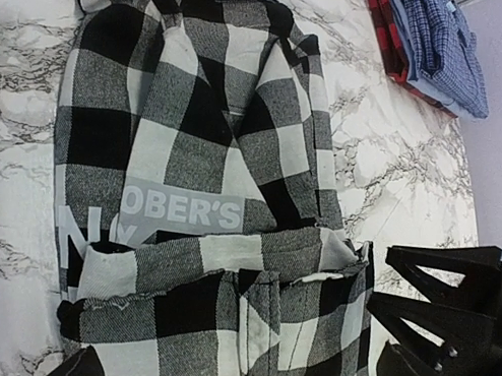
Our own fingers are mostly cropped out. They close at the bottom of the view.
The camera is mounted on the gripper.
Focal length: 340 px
Before approaching the light blue cloth near <417, 79>, how far must I move horizontally and vertically to be lined up (millimeters)?
Right: 232 mm, up: 59 mm
Which way is the white lettering near <177, 201> from the fingertips, left or right, and how far (millimeters)?
Left: 38 mm
If I'm looking through this camera, how far away is the white lettering near <177, 201> (millimeters)?
206 mm
How far is the light blue cloth near <417, 79> beyond where the jaws currently end, along the gripper axis (millimeters)?
352 mm
